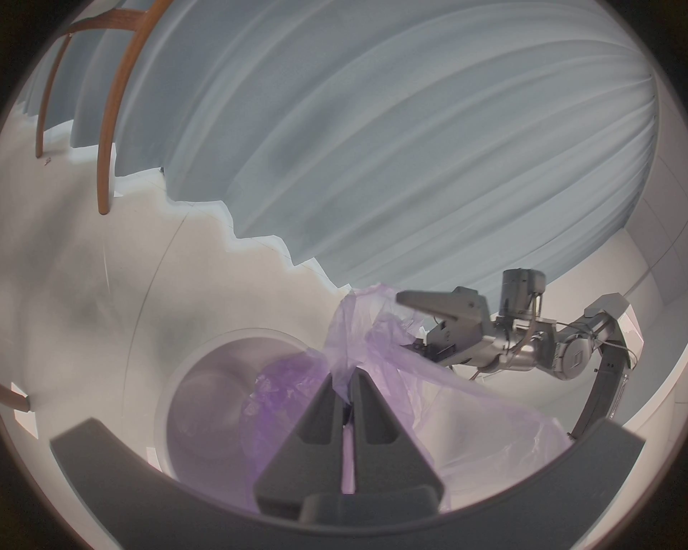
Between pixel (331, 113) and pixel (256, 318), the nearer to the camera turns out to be pixel (331, 113).
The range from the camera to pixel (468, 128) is 12.5 inches.
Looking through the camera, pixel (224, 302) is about 15.5 inches away.
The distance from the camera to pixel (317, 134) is 11.5 inches.
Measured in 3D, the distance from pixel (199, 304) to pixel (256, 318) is 5.8 inches.
